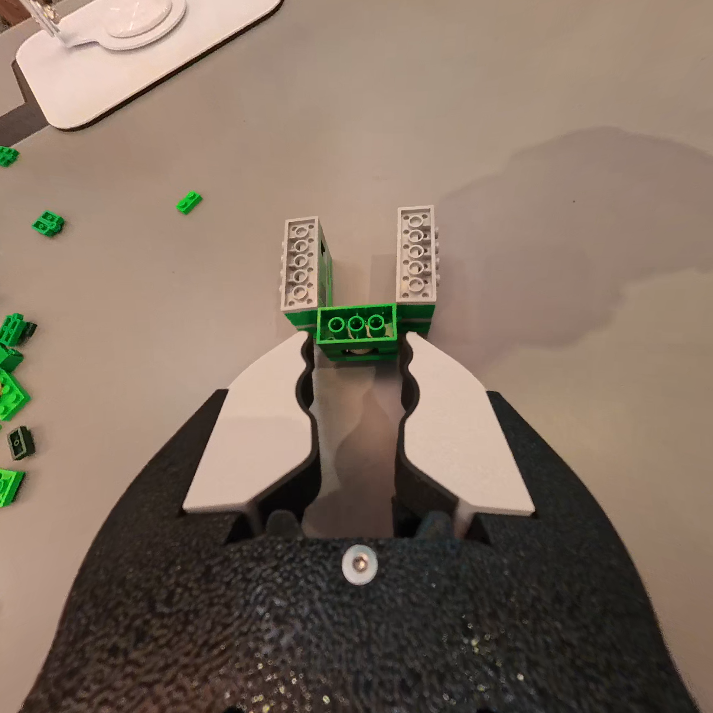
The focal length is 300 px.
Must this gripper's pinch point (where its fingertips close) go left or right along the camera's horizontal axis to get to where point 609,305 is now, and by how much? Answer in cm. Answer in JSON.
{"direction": "right", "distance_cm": 12.0}

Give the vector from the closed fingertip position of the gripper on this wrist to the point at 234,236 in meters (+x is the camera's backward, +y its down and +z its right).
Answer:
(-0.041, -0.065, -0.076)

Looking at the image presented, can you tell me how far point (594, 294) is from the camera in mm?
145

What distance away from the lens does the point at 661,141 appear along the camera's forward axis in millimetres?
166

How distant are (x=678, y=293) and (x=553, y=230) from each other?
0.203 ft

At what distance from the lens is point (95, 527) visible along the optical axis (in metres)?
0.141

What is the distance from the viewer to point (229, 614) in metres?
0.044

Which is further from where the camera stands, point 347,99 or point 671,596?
point 347,99

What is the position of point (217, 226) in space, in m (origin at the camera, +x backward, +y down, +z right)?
(-0.190, -0.083, -0.088)

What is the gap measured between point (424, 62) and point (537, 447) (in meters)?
0.268

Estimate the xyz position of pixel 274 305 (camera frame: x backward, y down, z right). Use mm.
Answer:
(-167, -29, -46)

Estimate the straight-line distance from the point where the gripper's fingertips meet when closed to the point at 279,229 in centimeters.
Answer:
9.2

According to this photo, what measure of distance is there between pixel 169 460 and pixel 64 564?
133 mm

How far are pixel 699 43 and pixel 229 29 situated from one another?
33.2 centimetres

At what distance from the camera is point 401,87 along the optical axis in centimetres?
20.6

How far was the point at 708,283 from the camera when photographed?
13.9cm

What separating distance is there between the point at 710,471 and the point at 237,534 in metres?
0.172

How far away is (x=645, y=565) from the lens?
0.362 feet

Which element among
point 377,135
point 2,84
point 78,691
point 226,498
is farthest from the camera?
point 2,84

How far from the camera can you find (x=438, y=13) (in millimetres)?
226

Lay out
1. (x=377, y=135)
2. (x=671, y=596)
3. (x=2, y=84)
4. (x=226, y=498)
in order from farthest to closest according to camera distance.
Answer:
(x=2, y=84)
(x=377, y=135)
(x=671, y=596)
(x=226, y=498)

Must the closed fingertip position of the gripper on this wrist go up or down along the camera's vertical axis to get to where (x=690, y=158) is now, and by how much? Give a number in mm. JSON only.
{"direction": "up", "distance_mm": 97}

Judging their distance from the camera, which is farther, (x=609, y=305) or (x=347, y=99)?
(x=347, y=99)

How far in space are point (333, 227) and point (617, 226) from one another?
0.492 feet

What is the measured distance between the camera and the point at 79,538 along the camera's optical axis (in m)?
0.141

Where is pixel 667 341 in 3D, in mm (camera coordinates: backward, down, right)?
(-134, -7, 139)

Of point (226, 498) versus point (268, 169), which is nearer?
point (226, 498)
